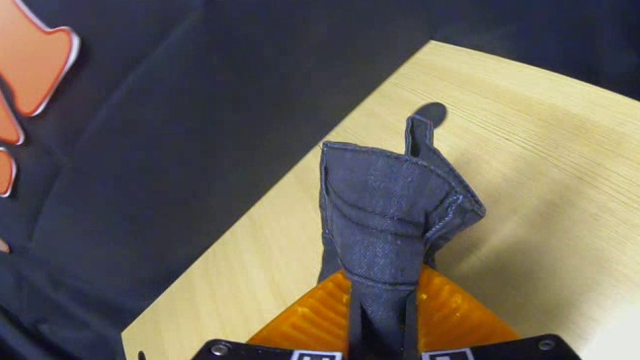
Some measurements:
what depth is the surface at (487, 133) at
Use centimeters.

26.9 cm

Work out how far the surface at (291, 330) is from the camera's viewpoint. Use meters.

0.100 m

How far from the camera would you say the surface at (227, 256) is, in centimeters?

41.8 cm

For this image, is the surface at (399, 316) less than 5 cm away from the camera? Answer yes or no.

no

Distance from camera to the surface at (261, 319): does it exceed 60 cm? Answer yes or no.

no

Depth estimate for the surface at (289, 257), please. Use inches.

13.3 in

